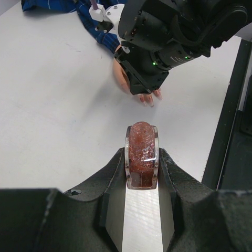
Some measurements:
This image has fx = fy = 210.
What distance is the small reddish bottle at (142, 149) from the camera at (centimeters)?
Its depth is about 12.7 cm.
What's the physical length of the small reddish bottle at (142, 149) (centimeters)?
Approximately 4.6 cm.
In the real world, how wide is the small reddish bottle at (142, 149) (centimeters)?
Around 2.1 cm across.
